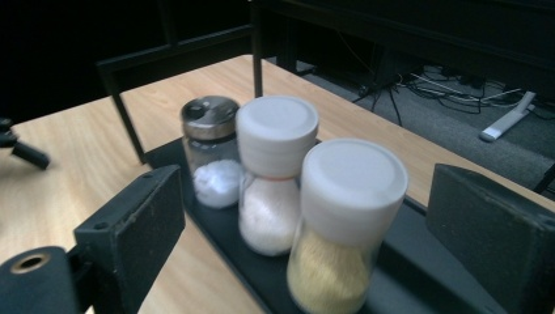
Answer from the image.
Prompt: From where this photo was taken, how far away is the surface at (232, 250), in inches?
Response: Approximately 9.5 inches

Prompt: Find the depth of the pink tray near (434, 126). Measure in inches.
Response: I'd need a view that shows the pink tray, and this one doesn't.

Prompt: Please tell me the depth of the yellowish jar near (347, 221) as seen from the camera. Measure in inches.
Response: Approximately 5.2 inches

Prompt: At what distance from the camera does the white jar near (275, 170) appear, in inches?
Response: Approximately 6.7 inches

